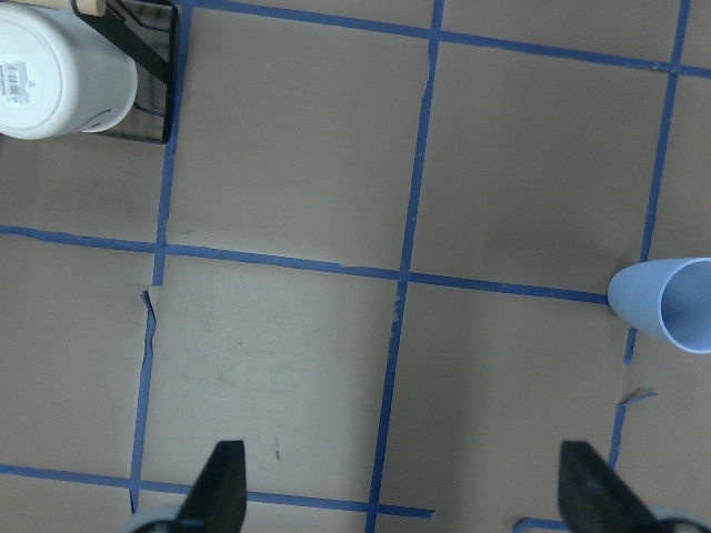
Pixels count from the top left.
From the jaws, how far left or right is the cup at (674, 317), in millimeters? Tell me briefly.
For the cup at (674, 317): 283 mm to the right.
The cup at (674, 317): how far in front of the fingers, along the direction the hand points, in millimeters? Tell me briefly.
About 317 mm.
